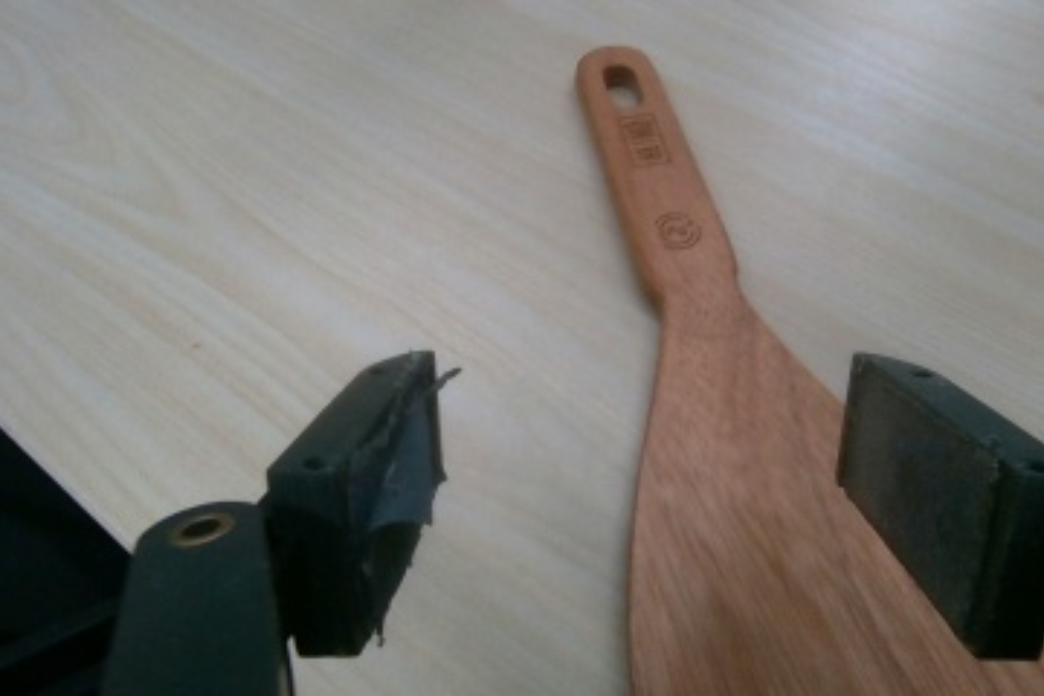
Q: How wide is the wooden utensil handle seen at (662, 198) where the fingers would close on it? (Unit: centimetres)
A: 2.4 centimetres
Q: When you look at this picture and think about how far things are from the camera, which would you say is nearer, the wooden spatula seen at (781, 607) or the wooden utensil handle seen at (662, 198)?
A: the wooden spatula
